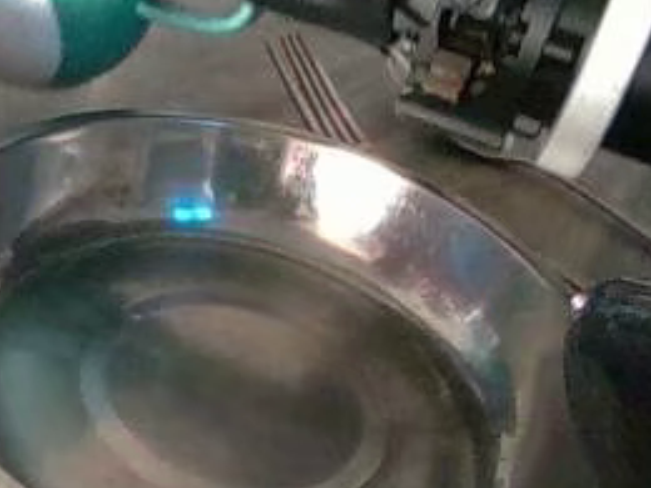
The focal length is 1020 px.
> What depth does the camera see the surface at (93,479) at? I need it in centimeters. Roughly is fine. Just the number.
19
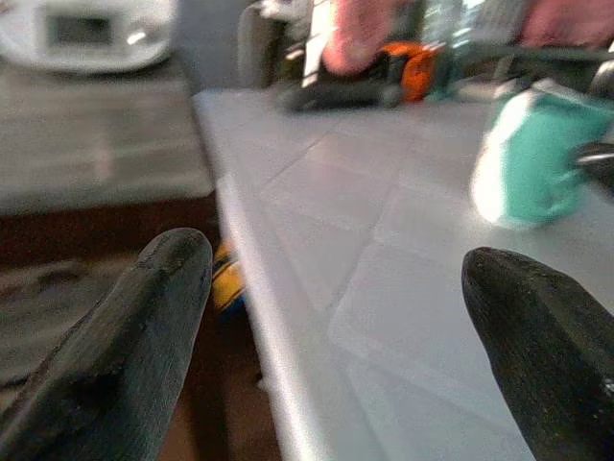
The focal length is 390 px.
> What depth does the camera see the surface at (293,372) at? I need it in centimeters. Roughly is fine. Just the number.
19
